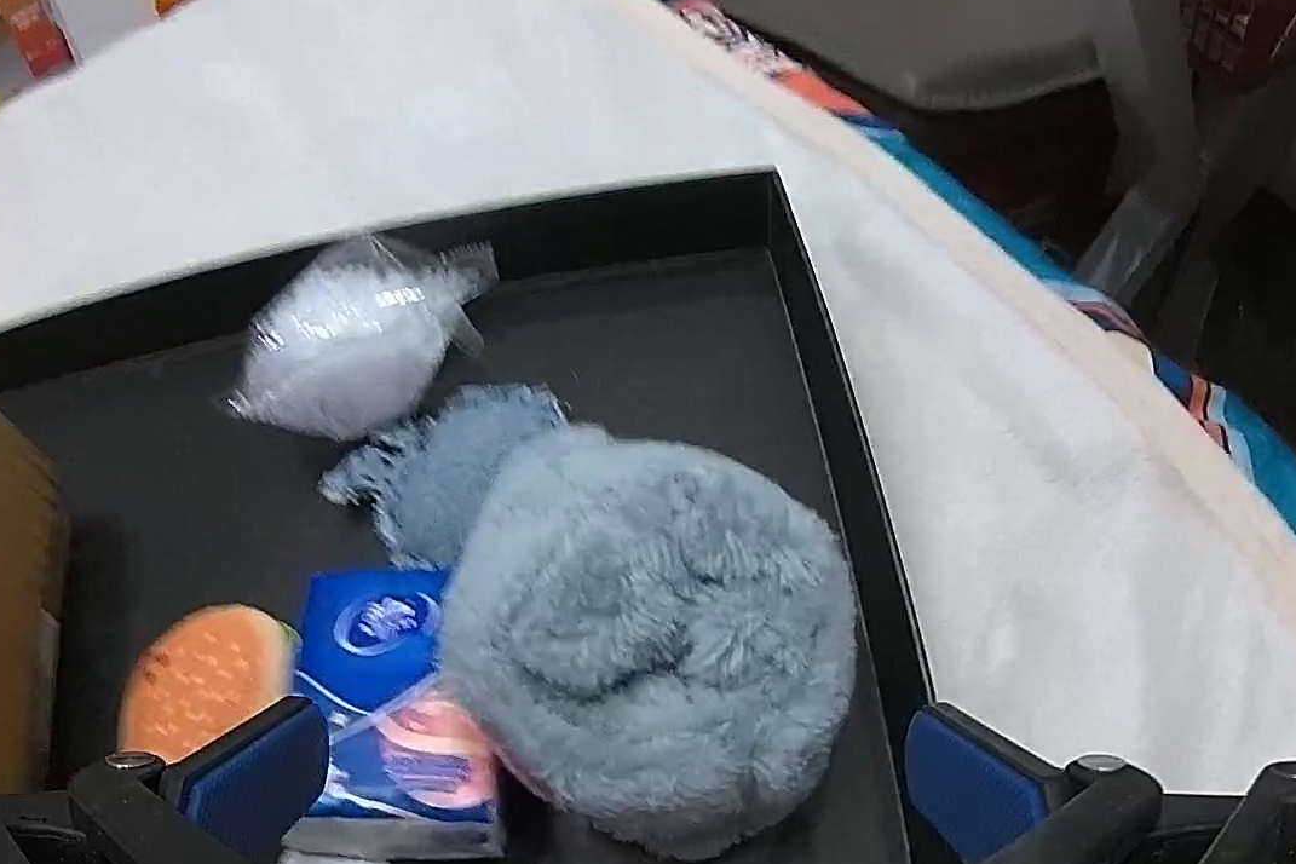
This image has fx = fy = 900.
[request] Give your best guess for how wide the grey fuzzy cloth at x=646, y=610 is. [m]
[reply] 0.08 meters
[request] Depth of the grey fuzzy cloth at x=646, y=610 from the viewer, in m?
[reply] Maybe 0.16 meters.
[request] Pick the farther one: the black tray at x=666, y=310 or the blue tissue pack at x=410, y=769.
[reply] The black tray.
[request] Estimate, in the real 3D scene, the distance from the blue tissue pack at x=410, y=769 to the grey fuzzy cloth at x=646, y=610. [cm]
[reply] That's roughly 6 centimeters.
